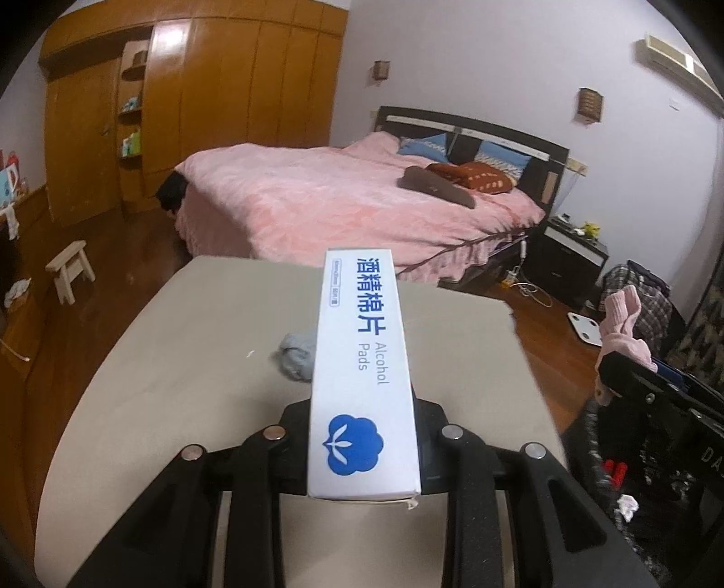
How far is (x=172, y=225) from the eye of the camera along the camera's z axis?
1872 mm

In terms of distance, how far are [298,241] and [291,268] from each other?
0.135 metres

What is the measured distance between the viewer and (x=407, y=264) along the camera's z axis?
29.35 inches

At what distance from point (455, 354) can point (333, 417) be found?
0.996ft

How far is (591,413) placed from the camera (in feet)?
0.785

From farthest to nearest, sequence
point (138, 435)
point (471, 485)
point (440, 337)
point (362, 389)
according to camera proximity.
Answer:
point (440, 337) > point (138, 435) > point (362, 389) > point (471, 485)

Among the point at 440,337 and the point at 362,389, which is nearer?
the point at 362,389

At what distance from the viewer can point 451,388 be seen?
0.296m

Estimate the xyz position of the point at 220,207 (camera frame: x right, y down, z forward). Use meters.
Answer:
(-0.419, -0.263, 0.726)

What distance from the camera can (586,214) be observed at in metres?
1.509

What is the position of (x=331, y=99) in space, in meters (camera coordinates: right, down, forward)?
(-0.377, -2.475, 2.897)

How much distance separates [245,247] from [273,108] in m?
2.834

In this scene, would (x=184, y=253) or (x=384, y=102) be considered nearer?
(x=184, y=253)

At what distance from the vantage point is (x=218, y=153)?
1303 millimetres

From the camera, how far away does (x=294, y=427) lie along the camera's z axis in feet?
0.255

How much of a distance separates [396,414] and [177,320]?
0.358m

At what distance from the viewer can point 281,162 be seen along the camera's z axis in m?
1.255

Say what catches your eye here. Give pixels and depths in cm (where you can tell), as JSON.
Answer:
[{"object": "small wooden stool", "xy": [71, 268]}, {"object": "grey sock", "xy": [296, 355], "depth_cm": 26.1}, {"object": "beige table", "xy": [189, 362], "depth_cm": 26.9}]
